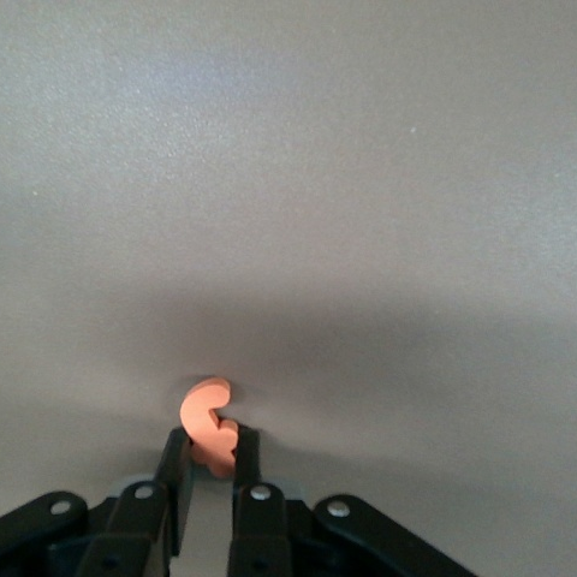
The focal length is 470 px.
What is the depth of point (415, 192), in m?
0.149
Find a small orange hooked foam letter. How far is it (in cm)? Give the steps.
Position in the image: (209, 430)
Endpoints: (201, 381), (218, 476)
Span in pixels = √((218 − 201)² + (476 − 381)²) = 97 px
True span ≈ 3.1 cm
Depth = focal length × true span / span in pixels = 470 × 3.1 / 97 = 15.0 cm
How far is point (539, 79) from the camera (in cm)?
14.5
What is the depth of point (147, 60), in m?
0.146
